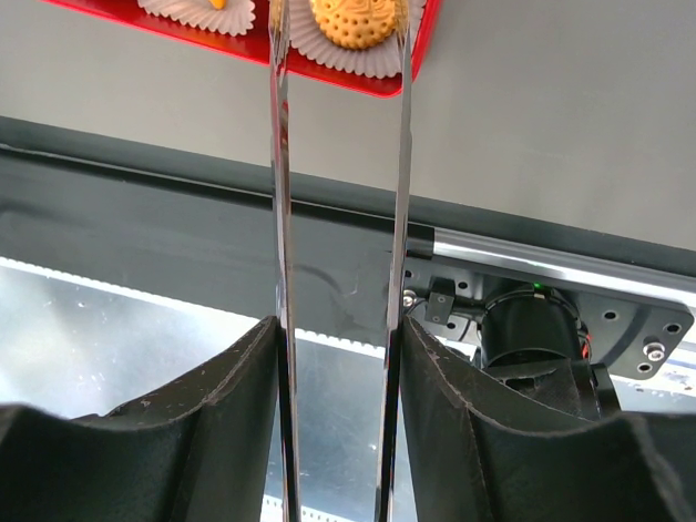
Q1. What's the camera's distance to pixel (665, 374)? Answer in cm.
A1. 31.6 cm

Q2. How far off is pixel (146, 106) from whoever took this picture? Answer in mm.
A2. 303 mm

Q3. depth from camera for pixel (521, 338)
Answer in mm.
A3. 259 mm

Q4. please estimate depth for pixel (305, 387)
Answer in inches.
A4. 17.3 in

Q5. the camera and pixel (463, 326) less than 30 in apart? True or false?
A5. True

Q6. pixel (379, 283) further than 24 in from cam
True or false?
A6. False

